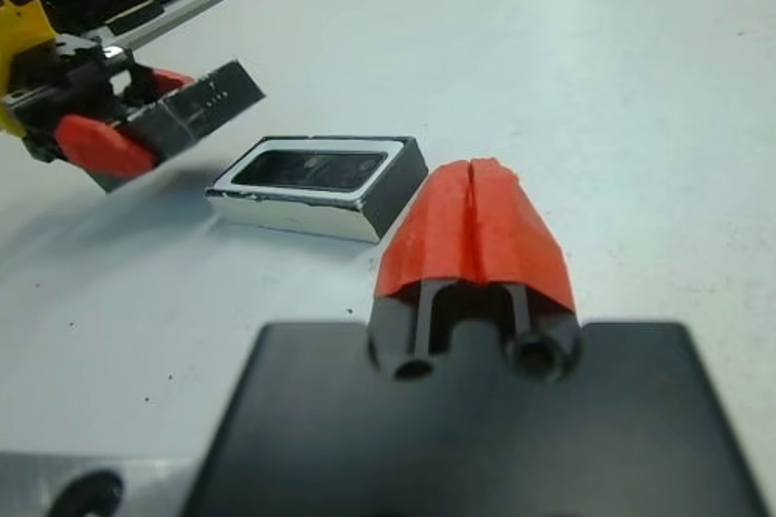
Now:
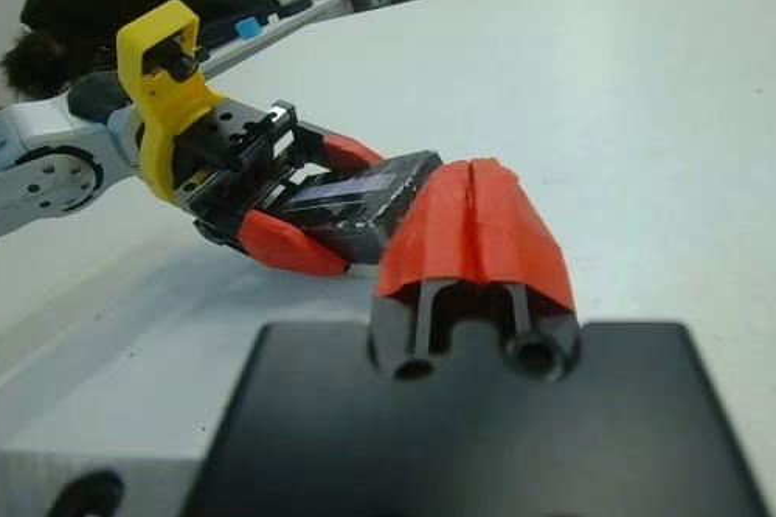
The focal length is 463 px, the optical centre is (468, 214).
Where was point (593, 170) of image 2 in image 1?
[568, 120]
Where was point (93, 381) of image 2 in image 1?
[32, 353]
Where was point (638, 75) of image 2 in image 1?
[616, 22]
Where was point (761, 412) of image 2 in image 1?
[743, 368]
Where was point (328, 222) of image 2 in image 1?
moved
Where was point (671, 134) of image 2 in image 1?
[650, 82]
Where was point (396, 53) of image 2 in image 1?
[362, 4]
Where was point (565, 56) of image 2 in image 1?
[540, 4]
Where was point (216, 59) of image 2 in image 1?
[171, 14]
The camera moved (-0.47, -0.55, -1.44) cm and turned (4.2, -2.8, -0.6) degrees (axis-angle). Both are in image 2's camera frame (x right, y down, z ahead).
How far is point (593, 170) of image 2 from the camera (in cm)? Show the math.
Same point in image 1: (568, 120)
Lens distortion: small
Without the rotation = (568, 120) rotated by (-4.2, 2.8, 0.6) degrees = (591, 155)
Disparity in y = 155 - 170 = -15 px
Pixels from centre = 155 - 214 = -59 px
Depth = (focal length × move down - pixels from centre × move ahead) / disparity = (463 × (-0.55) - (-59) × (-1.44)) / (-15) = (-254.65 - 84.96) / (-15) = -339.61 / (-15) = 22.6 cm
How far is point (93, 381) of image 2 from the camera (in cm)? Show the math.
Same point in image 1: (32, 353)
Lens distortion: too large to triangulate
Estimated depth ≈ 22.6 cm
